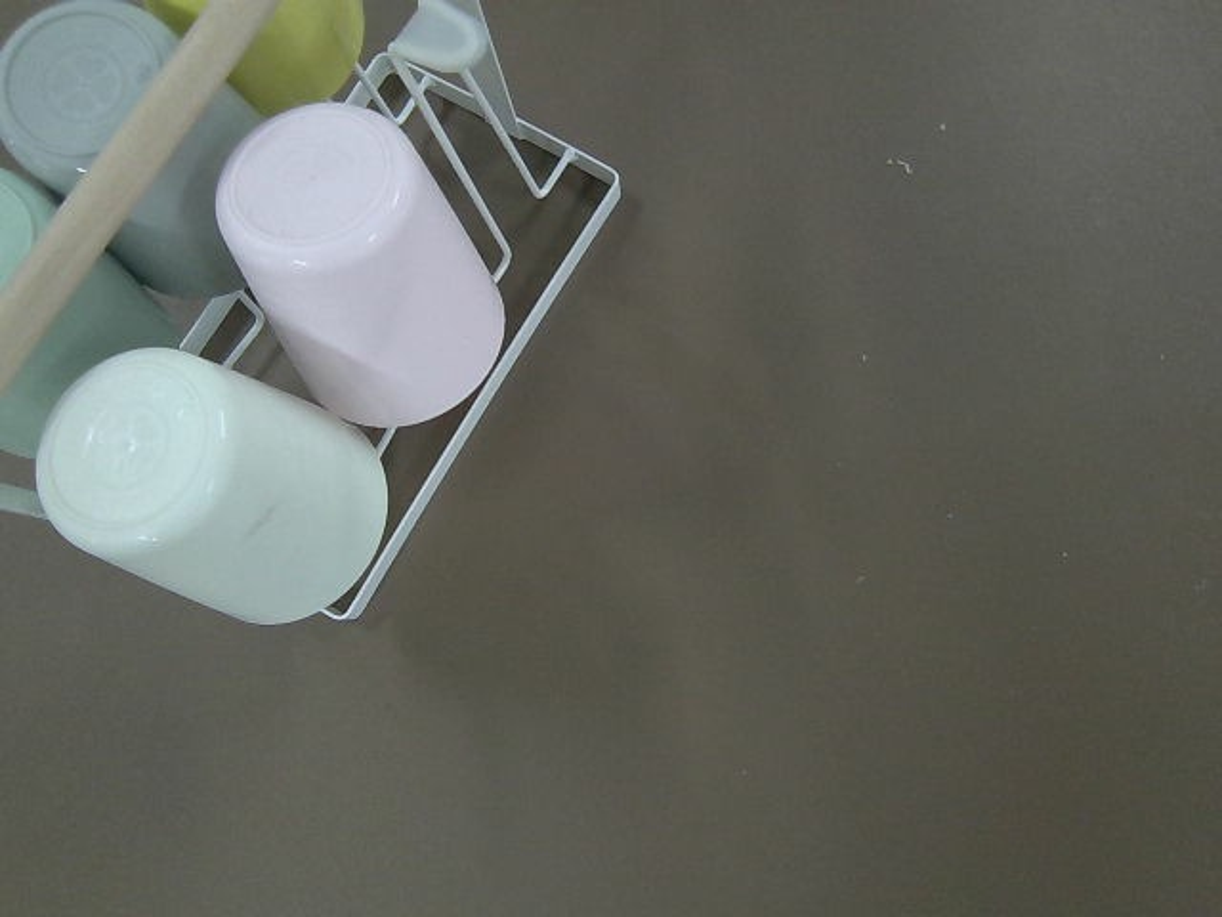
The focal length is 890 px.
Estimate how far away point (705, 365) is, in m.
0.390
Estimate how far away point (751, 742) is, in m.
0.360
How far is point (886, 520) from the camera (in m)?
0.373
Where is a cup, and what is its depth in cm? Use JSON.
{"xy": [193, 476], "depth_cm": 22.6}
